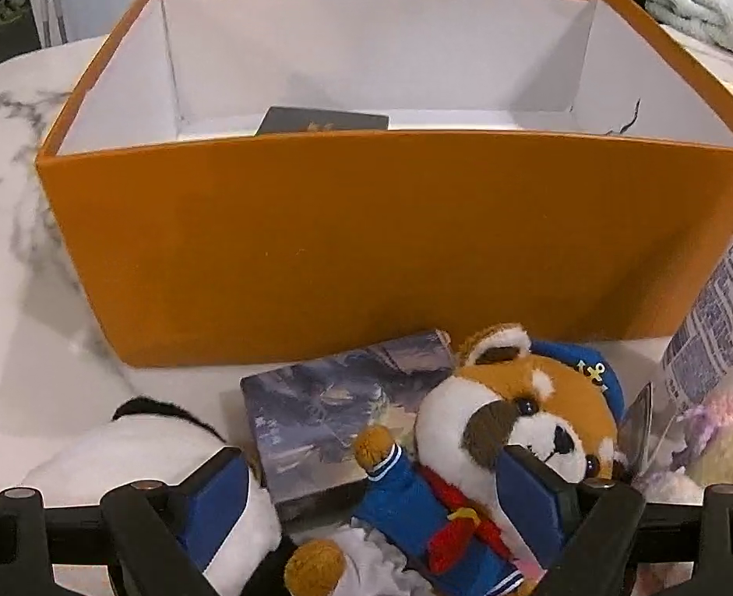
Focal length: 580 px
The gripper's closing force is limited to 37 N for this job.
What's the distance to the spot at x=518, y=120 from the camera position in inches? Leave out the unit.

14.1

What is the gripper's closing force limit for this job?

37 N

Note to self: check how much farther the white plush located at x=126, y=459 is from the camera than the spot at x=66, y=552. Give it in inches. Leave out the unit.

2.6

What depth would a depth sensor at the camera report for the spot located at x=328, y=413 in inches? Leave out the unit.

7.9

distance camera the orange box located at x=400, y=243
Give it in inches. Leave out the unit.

7.5

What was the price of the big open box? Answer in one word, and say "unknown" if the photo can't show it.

Unknown

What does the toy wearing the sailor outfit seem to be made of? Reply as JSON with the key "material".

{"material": "plush fabric"}

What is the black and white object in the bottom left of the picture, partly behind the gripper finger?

It looks like a black and white stuffed toy.

